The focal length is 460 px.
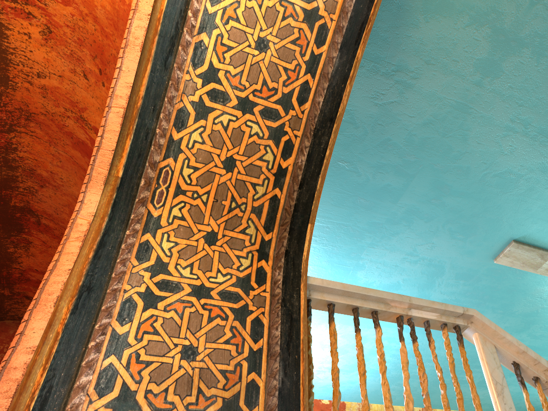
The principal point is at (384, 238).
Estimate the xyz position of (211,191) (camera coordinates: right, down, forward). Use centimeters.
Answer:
(-98, -27, 259)

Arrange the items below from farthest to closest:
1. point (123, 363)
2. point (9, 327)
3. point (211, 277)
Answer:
point (9, 327)
point (211, 277)
point (123, 363)

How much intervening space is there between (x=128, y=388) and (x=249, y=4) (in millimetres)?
2019

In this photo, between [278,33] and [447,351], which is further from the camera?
[447,351]

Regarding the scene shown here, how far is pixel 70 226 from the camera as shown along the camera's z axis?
2244 millimetres

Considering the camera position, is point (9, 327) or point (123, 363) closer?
point (123, 363)

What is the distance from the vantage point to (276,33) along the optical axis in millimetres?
2591

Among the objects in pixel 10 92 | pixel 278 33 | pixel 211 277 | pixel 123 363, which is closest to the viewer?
pixel 123 363

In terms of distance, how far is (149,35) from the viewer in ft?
7.82

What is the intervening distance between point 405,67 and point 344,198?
1.30 metres

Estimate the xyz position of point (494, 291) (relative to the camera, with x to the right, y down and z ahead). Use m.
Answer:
(1.35, 0.64, 5.52)

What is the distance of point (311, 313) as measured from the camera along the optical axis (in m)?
2.67

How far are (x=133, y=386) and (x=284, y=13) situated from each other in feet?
6.73

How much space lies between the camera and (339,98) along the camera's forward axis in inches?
111

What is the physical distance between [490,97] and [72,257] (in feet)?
9.66

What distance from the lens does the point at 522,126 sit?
12.5 feet

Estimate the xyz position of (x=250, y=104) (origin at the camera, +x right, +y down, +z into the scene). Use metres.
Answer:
(-0.79, -0.78, 2.64)

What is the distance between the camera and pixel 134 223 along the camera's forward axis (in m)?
2.38

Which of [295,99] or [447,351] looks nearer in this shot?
[295,99]

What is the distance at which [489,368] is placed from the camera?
3037 mm

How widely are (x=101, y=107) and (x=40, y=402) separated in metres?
2.82

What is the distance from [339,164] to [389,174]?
18.1 inches

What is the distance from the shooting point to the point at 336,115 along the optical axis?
9.30 feet
